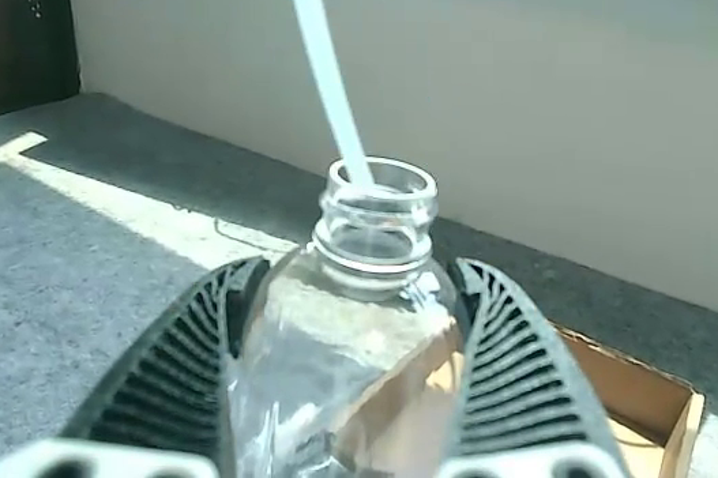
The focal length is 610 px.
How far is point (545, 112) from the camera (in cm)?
49.0
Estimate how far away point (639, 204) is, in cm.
47.7
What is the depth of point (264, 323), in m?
0.109
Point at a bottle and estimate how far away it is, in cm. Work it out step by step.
Location: (352, 328)
Opposite edges: (248, 317), (455, 317)
Size in pixels = 455 − 248 = 207 px
Actual size ≈ 3.7 cm
Distance from the camera = focal length × actual size ÷ size in pixels = 610 × 3.7 ÷ 207 = 10.9 cm
